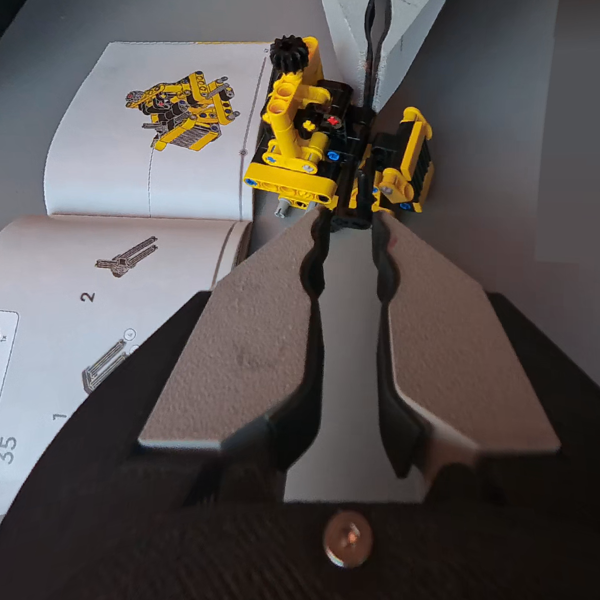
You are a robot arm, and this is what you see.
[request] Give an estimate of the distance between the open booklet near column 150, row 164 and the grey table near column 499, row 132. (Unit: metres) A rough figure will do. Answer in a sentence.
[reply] Going straight from the open booklet near column 150, row 164 to the grey table near column 499, row 132 covers 0.17 metres.
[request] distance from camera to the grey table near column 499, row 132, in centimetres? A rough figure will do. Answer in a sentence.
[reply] The grey table near column 499, row 132 appears at a camera distance of 19 centimetres.
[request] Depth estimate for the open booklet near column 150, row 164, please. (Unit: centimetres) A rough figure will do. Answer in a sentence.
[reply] Seen from the camera, the open booklet near column 150, row 164 lies at a depth of 20 centimetres.
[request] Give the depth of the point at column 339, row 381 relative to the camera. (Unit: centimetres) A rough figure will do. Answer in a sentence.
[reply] The distance between the lens and the point at column 339, row 381 is 17 centimetres.
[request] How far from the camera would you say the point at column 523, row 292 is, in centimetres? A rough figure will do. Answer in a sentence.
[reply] Measured from the camera, the point at column 523, row 292 is 17 centimetres away.
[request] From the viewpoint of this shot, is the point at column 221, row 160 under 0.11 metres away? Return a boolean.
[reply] false
